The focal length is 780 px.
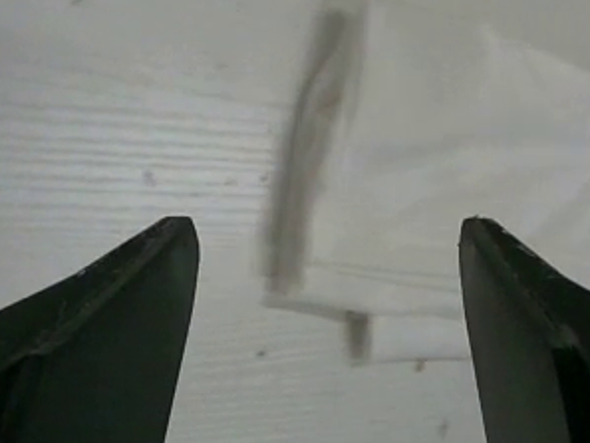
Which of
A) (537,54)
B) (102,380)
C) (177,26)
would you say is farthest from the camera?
(537,54)

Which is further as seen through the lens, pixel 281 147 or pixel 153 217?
pixel 281 147

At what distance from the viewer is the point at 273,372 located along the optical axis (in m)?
0.282

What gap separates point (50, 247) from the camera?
24.9cm

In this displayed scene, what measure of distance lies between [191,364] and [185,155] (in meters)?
0.071

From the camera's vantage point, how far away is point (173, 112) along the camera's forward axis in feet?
0.899

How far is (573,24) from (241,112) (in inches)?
7.93

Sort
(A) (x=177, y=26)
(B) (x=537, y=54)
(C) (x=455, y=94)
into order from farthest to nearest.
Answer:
(B) (x=537, y=54) > (C) (x=455, y=94) > (A) (x=177, y=26)

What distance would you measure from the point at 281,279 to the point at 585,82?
0.572 feet

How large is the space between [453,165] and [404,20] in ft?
0.201

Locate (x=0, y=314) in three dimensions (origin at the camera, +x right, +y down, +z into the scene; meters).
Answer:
(-0.037, 0.011, 0.101)

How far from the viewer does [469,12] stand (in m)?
0.351

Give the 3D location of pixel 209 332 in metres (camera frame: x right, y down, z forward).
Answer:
(-0.029, 0.037, 0.272)

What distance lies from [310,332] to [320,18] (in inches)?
4.89

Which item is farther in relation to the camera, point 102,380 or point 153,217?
point 153,217

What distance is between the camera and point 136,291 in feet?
0.384

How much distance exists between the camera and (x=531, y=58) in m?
0.320

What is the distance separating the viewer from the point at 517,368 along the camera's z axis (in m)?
0.101

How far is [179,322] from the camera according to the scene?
0.144 metres

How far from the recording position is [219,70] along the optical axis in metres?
0.284

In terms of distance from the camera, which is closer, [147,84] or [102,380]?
[102,380]

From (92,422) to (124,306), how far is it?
0.018 m

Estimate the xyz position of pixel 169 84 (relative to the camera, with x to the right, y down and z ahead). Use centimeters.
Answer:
(-4.4, -4.9, 27.4)
